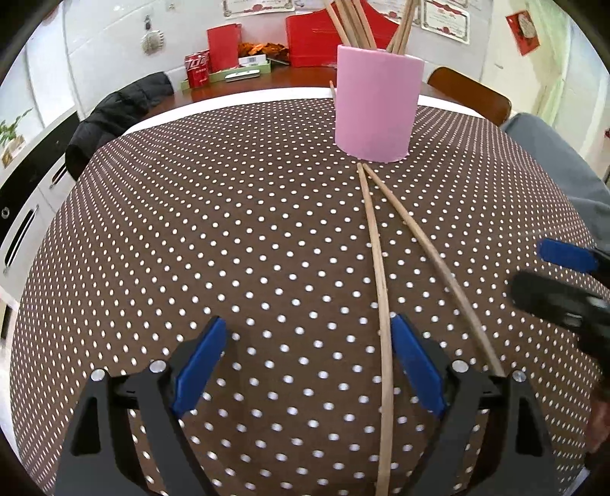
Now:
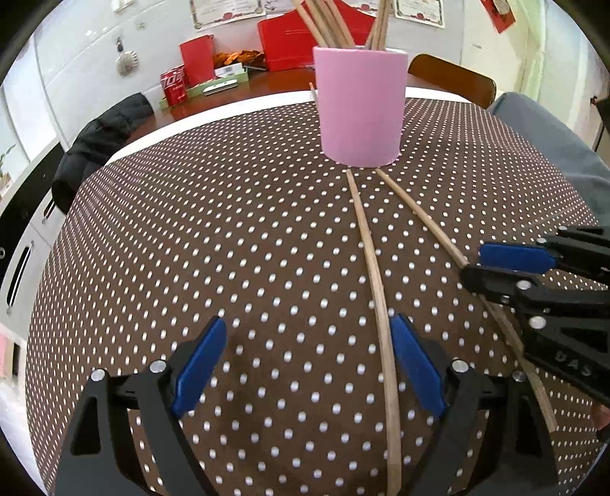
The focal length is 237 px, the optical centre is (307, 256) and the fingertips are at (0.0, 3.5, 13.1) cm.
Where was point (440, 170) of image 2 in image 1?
[445, 173]
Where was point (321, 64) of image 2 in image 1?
[342, 62]
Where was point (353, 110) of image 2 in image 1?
[368, 107]
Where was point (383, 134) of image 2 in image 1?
[393, 134]
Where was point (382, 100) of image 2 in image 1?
[395, 102]
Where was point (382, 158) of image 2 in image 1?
[391, 156]
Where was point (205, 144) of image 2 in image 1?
[223, 125]
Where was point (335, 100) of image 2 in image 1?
[351, 97]
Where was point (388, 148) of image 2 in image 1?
[397, 147]
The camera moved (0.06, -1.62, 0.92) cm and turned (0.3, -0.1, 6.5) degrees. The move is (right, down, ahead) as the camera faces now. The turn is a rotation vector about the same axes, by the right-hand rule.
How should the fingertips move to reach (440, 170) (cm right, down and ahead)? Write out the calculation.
Same point in image 1: (445, 173)
Lens distortion: too large to triangulate
Depth ≈ 19.8 cm
Right of the camera ≈ 13.4 cm
Down from the camera ≈ -8.6 cm
From the fingertips = (right, down, depth) − fingertips = (13.4, -8.6, 19.8) − (0.0, 3.5, 13.1) = (13.4, -12.1, 6.7) cm
Between the fingers? no
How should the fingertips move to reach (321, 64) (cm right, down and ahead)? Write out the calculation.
Same point in image 1: (342, 62)
Lens distortion: too large to triangulate
Depth ≈ 14.4 cm
Right of the camera ≈ 1.1 cm
Down from the camera ≈ -15.5 cm
From the fingertips = (right, down, depth) − fingertips = (1.1, -15.5, 14.4) − (0.0, 3.5, 13.1) = (1.1, -19.0, 1.3) cm
Between the fingers? no
